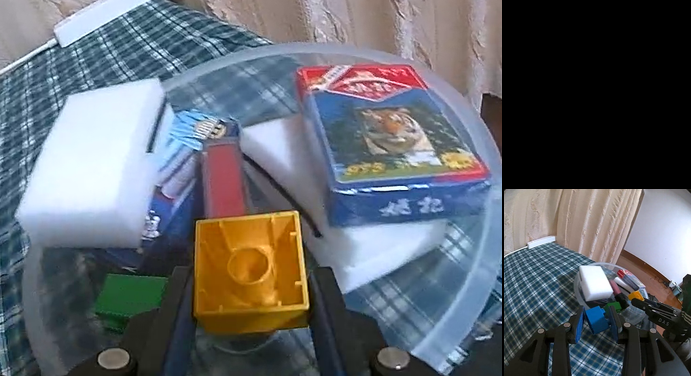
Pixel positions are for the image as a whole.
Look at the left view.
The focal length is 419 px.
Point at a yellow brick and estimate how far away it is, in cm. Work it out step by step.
Location: (249, 273)
Edges: (243, 215), (253, 333)
Apparent span = √((253 − 243)² + (333 − 215)²) = 118 px
Physical span ≈ 3.5 cm
Distance = focal length × physical span ÷ apparent span = 419 × 3.5 ÷ 118 = 12.4 cm
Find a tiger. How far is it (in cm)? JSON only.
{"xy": [387, 143], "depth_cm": 14.4}
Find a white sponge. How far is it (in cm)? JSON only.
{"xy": [93, 172], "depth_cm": 17.5}
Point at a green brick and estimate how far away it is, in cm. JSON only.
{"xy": [130, 294], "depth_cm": 15.8}
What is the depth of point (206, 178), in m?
0.189
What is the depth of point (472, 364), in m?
0.122
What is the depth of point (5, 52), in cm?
51.6
